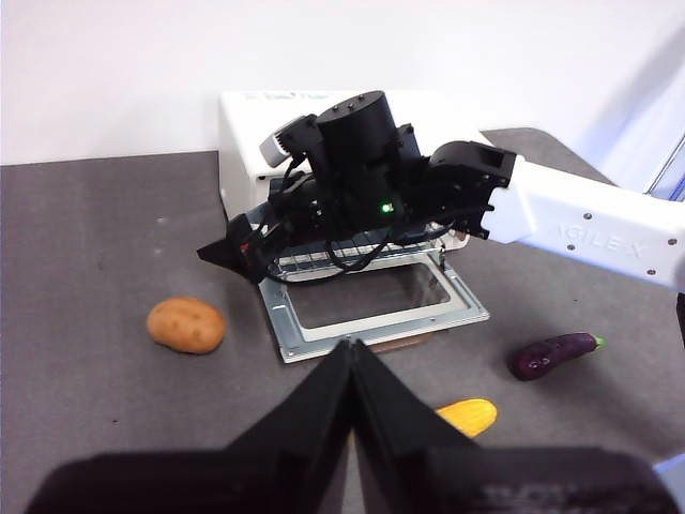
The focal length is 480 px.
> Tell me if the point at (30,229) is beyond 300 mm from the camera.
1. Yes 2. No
1.
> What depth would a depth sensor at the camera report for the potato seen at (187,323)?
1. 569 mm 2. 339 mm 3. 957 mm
1.
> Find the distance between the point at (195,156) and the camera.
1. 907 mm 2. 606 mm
1.
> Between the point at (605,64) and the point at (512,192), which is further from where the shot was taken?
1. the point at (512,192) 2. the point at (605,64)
2.
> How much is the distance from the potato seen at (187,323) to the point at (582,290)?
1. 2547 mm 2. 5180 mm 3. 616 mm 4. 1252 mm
3.
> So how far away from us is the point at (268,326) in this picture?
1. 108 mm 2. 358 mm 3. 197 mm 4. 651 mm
4.
